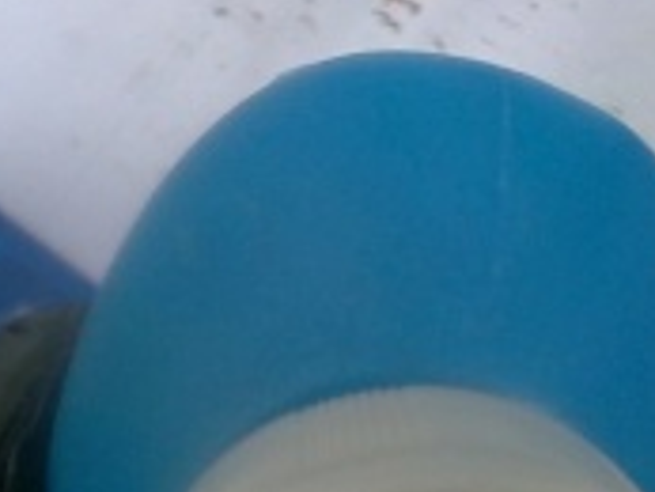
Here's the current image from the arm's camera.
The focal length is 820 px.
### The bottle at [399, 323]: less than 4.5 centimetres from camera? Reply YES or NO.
NO

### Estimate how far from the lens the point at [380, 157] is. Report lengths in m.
About 0.074 metres from the camera.

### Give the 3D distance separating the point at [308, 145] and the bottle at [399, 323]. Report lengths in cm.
About 1.8 centimetres.

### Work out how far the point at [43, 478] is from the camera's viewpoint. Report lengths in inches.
Around 3.0 inches.

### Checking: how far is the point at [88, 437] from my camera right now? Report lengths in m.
The depth is 0.071 metres.

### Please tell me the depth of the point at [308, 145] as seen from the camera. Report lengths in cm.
The depth is 7.5 centimetres.

